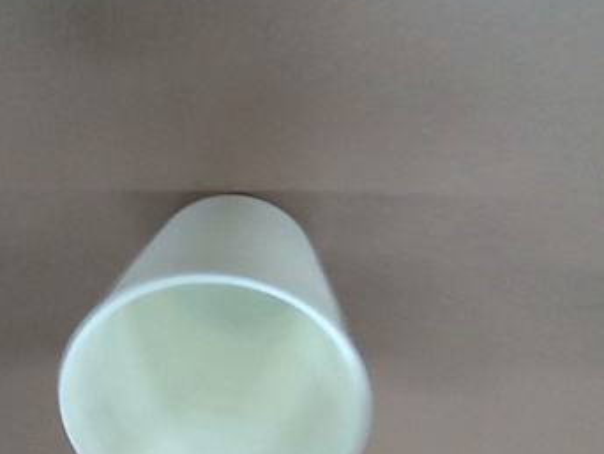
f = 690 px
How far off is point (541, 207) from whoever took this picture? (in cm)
Approximately 23.9 cm
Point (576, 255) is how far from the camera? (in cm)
Approximately 24.6 cm
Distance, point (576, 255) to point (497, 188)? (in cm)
Approximately 3.9 cm
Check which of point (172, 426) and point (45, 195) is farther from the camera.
Point (45, 195)
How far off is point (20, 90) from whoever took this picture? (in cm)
Approximately 22.0 cm
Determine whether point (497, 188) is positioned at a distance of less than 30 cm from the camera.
Yes
